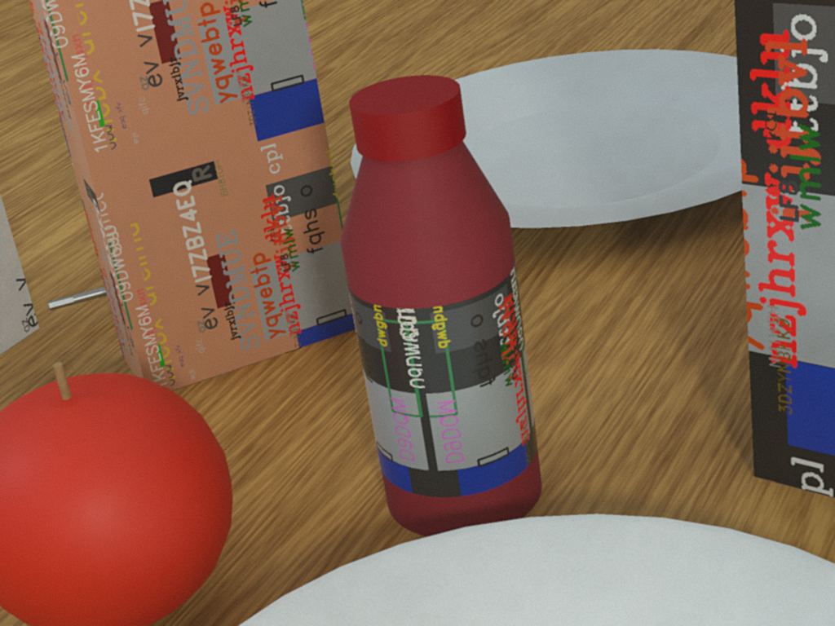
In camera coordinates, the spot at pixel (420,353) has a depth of forty centimetres.
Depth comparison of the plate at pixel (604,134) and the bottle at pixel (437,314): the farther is the plate.
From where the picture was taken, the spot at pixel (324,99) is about eighty centimetres away.
